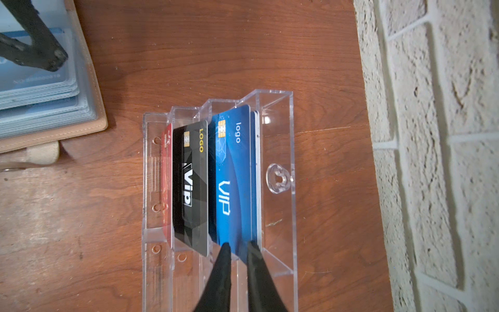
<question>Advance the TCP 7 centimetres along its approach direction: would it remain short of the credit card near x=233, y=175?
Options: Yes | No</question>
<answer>No</answer>
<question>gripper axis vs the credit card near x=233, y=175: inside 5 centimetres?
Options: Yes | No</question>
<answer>Yes</answer>
